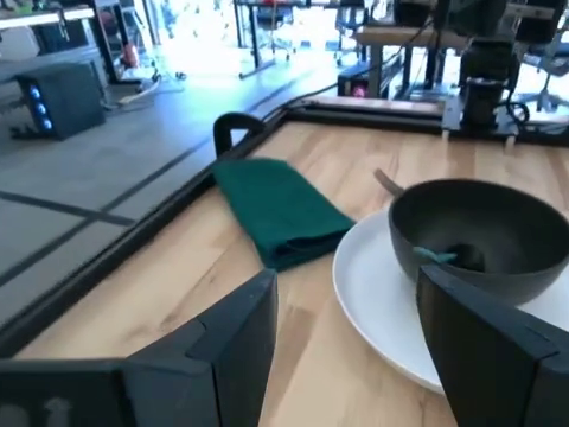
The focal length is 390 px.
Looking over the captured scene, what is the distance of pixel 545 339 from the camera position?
0.200 feet

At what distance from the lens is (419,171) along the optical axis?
22.64 inches

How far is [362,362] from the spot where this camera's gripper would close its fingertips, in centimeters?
21.9

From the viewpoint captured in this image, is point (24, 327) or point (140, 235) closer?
point (24, 327)

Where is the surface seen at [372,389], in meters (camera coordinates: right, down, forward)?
(0.066, 0.131, 0.279)

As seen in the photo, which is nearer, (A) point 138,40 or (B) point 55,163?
(B) point 55,163

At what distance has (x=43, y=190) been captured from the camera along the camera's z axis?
2508 millimetres

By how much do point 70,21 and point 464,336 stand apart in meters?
4.386

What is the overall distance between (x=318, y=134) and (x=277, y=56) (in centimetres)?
477.4

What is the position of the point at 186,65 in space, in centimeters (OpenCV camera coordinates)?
(-122.1, -185.5, 492.0)

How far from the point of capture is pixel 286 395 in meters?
0.281

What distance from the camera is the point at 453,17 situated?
1.266 ft

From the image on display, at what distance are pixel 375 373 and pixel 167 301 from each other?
7.92 inches

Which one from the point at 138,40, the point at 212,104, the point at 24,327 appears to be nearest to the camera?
the point at 24,327

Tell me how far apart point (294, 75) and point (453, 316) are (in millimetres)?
4749

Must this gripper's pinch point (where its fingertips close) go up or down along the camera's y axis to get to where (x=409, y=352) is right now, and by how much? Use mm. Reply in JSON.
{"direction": "down", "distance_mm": 90}

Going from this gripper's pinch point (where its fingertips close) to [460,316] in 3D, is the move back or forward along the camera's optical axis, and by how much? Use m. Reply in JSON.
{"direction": "back", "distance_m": 0.031}

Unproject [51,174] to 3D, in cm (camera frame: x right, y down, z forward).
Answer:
(-157.5, -26.1, 269.6)

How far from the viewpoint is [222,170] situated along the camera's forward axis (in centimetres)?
55.2

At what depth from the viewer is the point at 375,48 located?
200.4cm

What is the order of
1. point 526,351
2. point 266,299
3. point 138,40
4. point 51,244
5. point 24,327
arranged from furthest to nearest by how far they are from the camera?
point 138,40
point 51,244
point 24,327
point 266,299
point 526,351

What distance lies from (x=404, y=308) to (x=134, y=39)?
522.5 centimetres

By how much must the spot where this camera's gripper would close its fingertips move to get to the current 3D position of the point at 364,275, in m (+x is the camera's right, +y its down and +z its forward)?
(0.063, 0.042, 0.270)

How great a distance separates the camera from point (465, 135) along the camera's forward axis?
2.194 feet

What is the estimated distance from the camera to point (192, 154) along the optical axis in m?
2.881

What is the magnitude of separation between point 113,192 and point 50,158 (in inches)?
35.11
